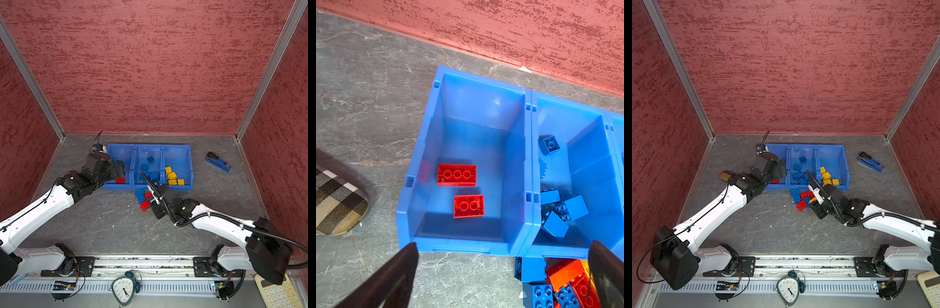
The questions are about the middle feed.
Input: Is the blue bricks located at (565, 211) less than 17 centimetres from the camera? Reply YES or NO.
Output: NO
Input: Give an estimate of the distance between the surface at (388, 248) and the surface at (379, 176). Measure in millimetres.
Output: about 107 millimetres
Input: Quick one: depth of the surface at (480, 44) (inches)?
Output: about 18.0 inches
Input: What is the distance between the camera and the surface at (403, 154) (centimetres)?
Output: about 33.7 centimetres
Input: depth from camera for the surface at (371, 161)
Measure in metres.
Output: about 0.329 metres
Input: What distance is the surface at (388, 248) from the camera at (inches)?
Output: about 11.1 inches
